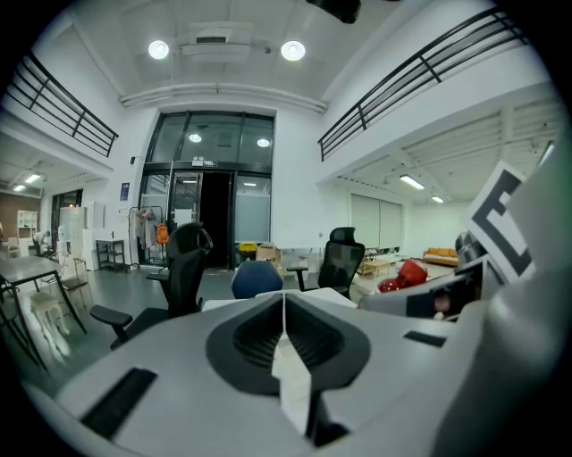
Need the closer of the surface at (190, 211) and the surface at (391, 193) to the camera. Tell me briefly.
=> the surface at (190, 211)
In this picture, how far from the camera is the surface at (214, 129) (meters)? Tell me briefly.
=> I'd estimate 2.95 meters.
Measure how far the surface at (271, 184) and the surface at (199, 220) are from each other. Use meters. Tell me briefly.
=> My estimate is 1.98 meters.
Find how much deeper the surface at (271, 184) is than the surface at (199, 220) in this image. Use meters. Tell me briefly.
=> by 0.52 meters
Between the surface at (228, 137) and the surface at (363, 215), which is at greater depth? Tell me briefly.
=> Looks like the surface at (363, 215).
